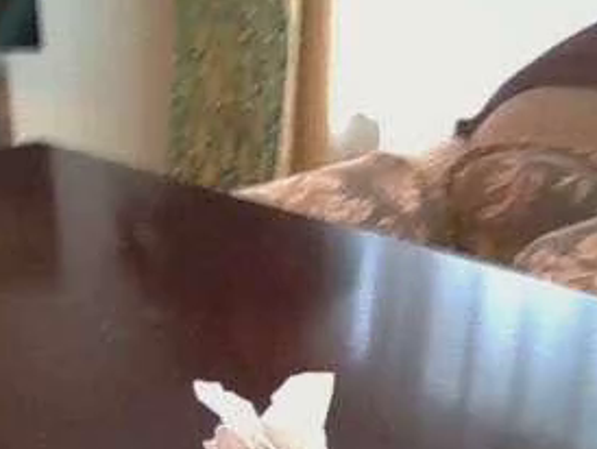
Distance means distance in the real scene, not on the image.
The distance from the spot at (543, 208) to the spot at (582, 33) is 0.43 metres.
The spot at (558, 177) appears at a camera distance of 1.57 metres.
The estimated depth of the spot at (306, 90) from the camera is 2.85 metres.
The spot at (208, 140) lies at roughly 2.23 metres from the camera.
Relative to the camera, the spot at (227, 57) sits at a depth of 2.20 metres.
